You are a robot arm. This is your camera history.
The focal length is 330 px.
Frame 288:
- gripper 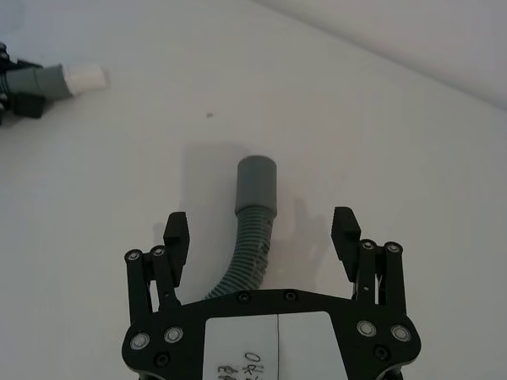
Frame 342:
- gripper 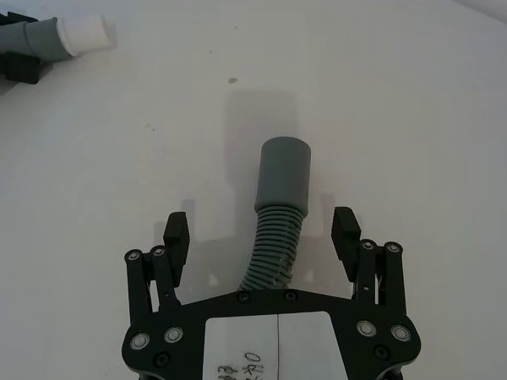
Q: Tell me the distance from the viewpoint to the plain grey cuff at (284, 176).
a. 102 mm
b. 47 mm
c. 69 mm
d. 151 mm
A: d.
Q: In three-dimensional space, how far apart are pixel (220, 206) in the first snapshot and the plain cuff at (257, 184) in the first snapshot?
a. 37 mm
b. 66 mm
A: a.
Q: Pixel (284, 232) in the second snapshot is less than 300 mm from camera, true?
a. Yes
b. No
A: a.
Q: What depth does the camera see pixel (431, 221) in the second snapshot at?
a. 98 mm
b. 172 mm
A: b.
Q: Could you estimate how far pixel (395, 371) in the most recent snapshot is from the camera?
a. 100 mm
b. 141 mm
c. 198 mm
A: a.
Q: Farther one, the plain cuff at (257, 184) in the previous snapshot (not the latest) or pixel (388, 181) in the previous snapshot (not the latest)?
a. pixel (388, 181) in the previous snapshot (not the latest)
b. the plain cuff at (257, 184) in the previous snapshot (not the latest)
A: a.
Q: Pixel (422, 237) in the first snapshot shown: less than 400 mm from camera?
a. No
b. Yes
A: b.
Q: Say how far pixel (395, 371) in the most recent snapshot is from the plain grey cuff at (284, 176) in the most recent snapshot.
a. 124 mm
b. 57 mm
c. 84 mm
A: c.
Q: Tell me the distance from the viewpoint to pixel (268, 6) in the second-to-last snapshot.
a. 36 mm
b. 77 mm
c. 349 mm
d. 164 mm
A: c.
